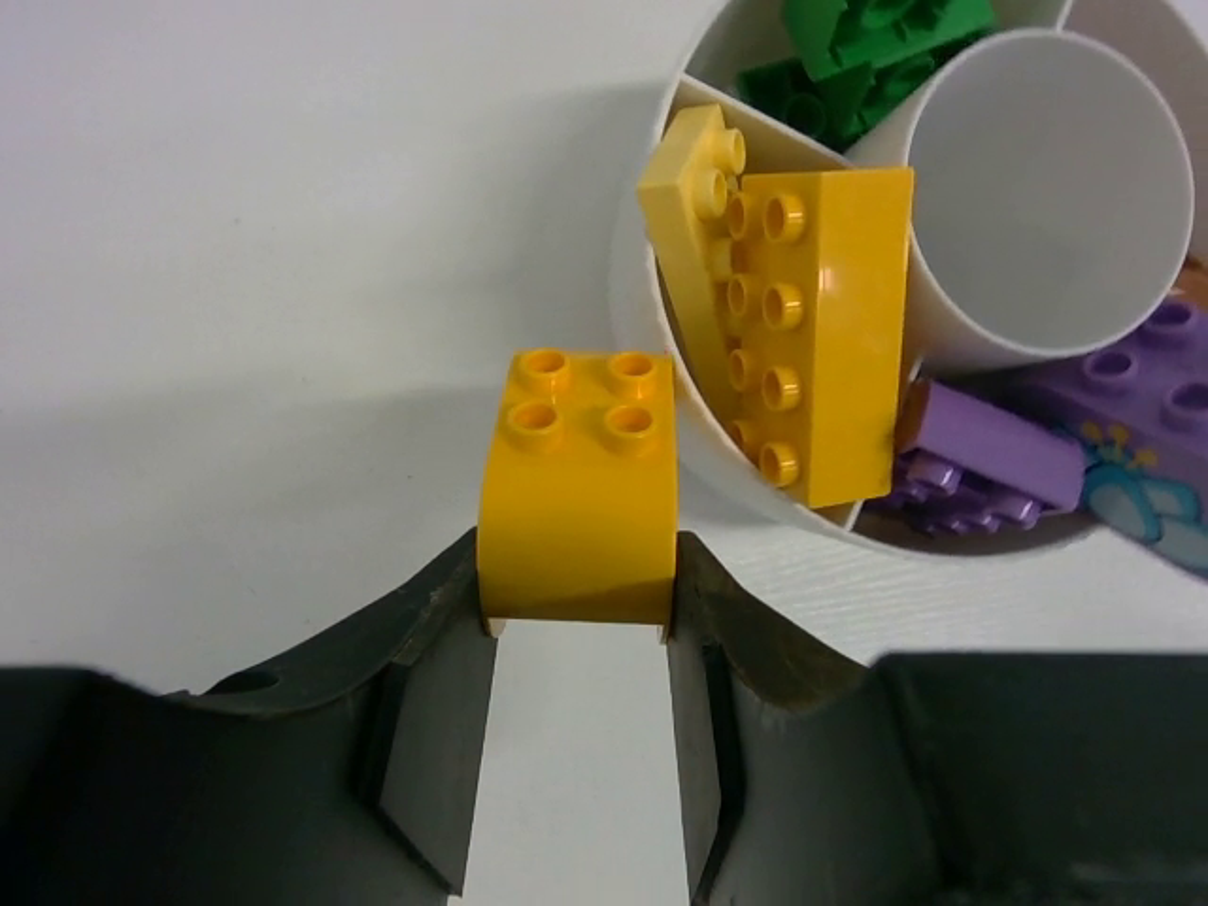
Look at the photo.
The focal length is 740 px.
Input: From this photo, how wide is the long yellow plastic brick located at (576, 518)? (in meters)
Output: roughly 0.031 m
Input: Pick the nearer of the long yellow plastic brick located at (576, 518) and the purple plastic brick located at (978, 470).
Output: the long yellow plastic brick
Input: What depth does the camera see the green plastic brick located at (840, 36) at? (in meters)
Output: roughly 0.164 m
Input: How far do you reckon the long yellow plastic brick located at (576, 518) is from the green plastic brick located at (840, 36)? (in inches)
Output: roughly 5.1 in
